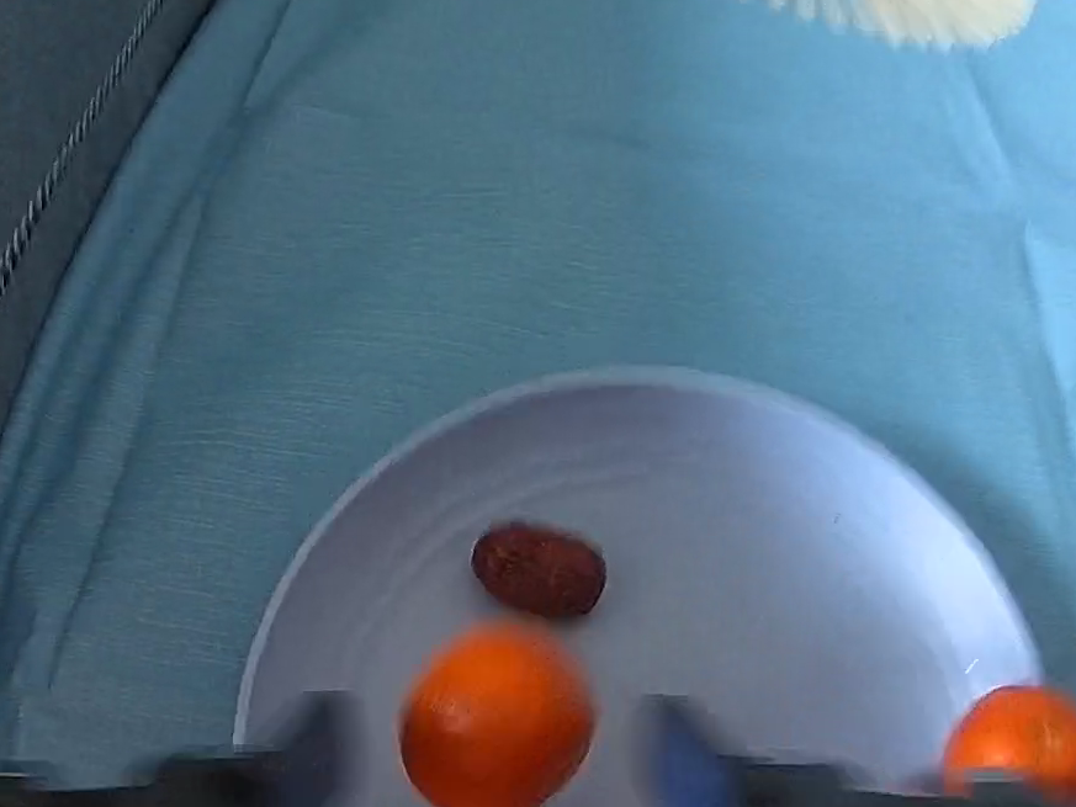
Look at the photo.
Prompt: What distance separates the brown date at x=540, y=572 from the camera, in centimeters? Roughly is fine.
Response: Depth: 22 cm.

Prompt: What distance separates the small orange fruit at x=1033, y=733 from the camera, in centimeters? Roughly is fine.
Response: Depth: 17 cm.

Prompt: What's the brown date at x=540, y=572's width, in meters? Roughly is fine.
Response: Around 0.02 m, I'd say.

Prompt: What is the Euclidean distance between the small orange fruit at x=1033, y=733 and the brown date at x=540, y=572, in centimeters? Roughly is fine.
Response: 12 cm or so.

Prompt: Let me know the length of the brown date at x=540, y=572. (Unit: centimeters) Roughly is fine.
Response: Somewhere around 3 cm.

